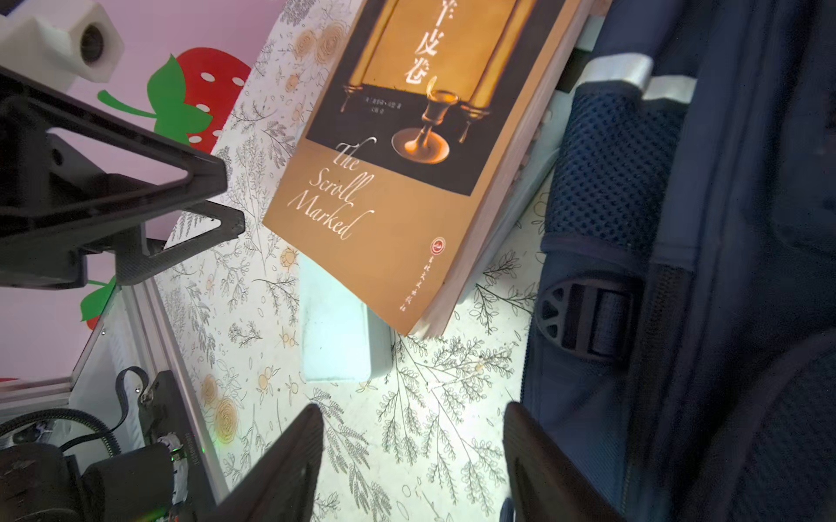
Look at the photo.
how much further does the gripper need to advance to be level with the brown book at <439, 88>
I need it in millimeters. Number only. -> 117
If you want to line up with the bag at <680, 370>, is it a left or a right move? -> right
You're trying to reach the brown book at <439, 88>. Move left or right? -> right
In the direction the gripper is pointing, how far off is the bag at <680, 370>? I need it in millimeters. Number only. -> 7
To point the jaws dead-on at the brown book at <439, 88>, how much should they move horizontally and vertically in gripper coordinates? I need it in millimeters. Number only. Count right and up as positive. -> (16, 91)
